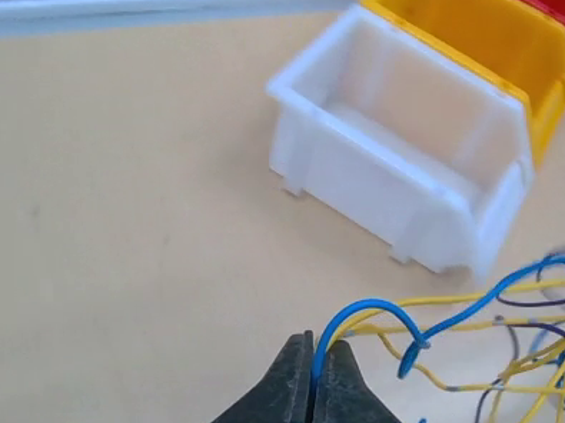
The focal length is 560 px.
[request] Before I do anything, I need to know how wide the white bin located at <392, 135> is.
A) 13.3 centimetres B) 7.8 centimetres
[reply] A
[request] How long does the white bin located at <392, 135> measure from end to end?
A) 19.1 centimetres B) 9.7 centimetres C) 37.8 centimetres
[reply] A
